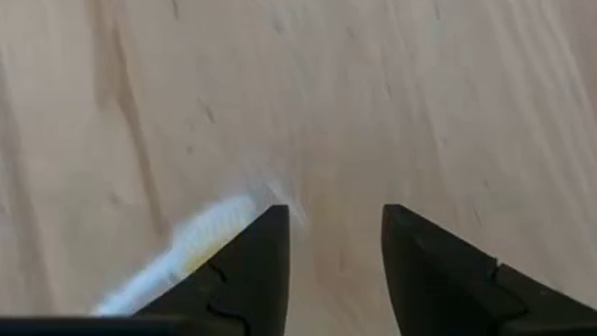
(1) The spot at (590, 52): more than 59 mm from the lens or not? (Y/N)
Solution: Y
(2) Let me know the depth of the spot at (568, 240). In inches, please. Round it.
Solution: 5 in
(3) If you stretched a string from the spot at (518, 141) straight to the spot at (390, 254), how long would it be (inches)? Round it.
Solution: 3 in
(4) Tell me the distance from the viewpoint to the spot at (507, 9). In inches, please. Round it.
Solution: 6 in
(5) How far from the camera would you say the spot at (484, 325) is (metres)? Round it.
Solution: 0.06 m
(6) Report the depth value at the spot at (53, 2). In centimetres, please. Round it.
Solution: 16 cm
